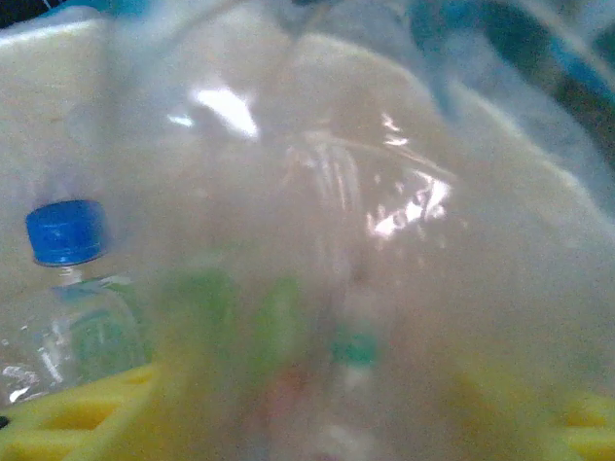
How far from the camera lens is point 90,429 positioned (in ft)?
0.23

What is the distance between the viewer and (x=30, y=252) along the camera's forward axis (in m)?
0.16

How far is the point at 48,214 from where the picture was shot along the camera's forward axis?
0.15 metres

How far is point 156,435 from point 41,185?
0.383ft

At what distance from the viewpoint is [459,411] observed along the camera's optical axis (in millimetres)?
83

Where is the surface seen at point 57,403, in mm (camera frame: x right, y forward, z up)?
(-45, 68, -31)

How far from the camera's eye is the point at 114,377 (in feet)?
0.26

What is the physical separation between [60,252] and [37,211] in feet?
0.06

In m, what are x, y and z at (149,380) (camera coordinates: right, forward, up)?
(-0.032, 0.076, -0.030)

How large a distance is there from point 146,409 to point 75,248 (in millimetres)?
108

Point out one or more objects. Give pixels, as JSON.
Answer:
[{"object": "blurred clear bottle", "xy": [317, 241]}]

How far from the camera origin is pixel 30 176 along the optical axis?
140 millimetres

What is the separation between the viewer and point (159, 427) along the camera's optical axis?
75 mm

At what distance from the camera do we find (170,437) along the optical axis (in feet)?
0.27
